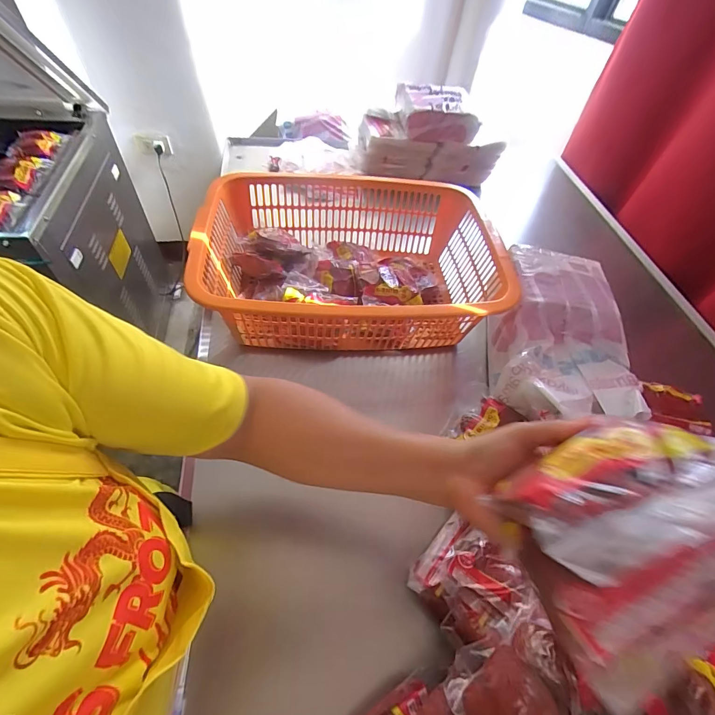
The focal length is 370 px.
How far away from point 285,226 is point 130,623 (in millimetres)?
730

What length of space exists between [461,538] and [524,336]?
0.354m

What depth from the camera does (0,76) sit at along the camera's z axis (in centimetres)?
95.9

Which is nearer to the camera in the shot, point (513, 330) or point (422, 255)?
point (513, 330)

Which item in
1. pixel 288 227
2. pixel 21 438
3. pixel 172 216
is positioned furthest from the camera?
pixel 172 216

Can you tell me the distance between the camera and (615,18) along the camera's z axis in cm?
136.0

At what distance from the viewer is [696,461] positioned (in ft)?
0.731

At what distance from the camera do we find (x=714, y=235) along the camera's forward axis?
0.915 meters

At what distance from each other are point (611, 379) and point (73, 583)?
707mm

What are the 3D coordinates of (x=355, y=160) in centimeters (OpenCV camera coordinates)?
(-0.5, -54.8, 102.2)

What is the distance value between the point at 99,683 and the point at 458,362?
2.108 ft

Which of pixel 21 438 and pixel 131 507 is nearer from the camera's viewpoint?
pixel 21 438

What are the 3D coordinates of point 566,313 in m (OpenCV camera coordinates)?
(0.362, -0.076, 0.637)

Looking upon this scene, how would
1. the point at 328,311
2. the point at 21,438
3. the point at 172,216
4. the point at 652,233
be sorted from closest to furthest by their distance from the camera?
the point at 21,438 < the point at 328,311 < the point at 652,233 < the point at 172,216

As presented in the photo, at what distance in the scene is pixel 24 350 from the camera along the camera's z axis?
18.5 cm

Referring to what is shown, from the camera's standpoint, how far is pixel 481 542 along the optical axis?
45.3cm

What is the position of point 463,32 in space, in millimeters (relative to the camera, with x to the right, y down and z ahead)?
(476, -1456, 1650)

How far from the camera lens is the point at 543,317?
25.17 inches

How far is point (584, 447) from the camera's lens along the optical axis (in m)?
0.247

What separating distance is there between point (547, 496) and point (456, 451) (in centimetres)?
10.1

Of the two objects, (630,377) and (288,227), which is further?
(288,227)

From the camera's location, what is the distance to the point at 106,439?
243mm

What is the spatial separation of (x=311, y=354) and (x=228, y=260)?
23.3 cm
